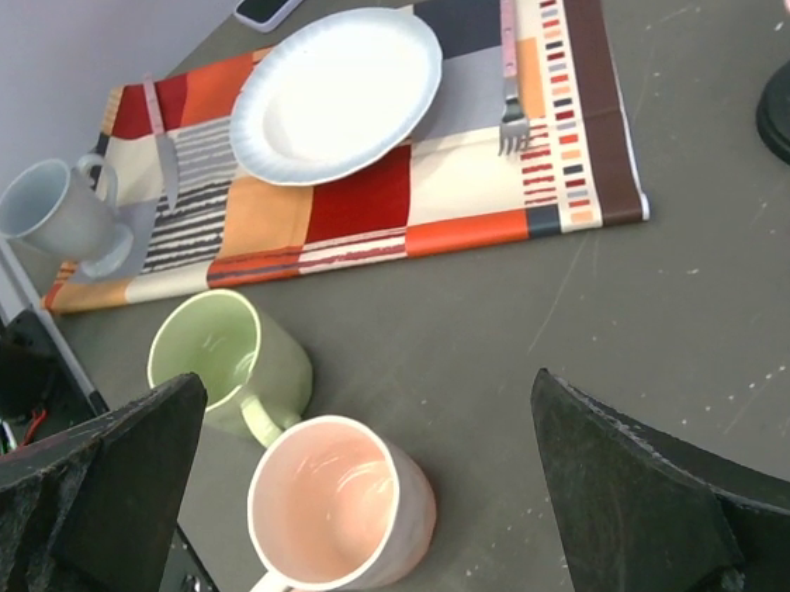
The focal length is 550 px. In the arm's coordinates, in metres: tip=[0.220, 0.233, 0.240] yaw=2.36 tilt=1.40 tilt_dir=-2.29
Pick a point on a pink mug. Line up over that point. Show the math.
Pink mug: at (340, 502)
Where the gripper would land: (496, 516)
Error right in the picture: about -0.099 m
Error up in the picture: about 0.012 m
Picture right, in the arm's axes = (cos(yaw), sin(yaw)) = (cos(2.36), sin(2.36)) = (-0.710, 0.704)
Picture up, in the arm's axes = (-sin(yaw), cos(yaw)) = (-0.704, -0.710)
Move = error right * picture right + error up * picture up = -0.099 * (-0.710, 0.704) + 0.012 * (-0.704, -0.710) = (0.062, -0.078) m
New position = tip + move = (0.220, 0.233) + (0.062, -0.078) = (0.282, 0.155) m
Length of the move = sqrt(0.062^2 + (-0.078)^2) = 0.100 m
Already lined up (within 0.02 m)? 0.100 >= 0.02, so no
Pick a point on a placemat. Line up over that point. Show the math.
Placemat: at (443, 193)
Where the gripper would land: (496, 516)
Error right in the picture: about -0.017 m
Error up in the picture: about 0.250 m
Picture right, in the arm's axes = (cos(yaw), sin(yaw)) = (cos(2.36), sin(2.36)) = (-0.710, 0.704)
Picture up, in the arm's axes = (-sin(yaw), cos(yaw)) = (-0.704, -0.710)
Move = error right * picture right + error up * picture up = -0.017 * (-0.710, 0.704) + 0.250 * (-0.704, -0.710) = (-0.164, -0.189) m
New position = tip + move = (0.220, 0.233) + (-0.164, -0.189) = (0.056, 0.044) m
Length of the move = sqrt((-0.164)^2 + (-0.189)^2) = 0.250 m
Already lined up (within 0.02 m)? 0.250 >= 0.02, so no
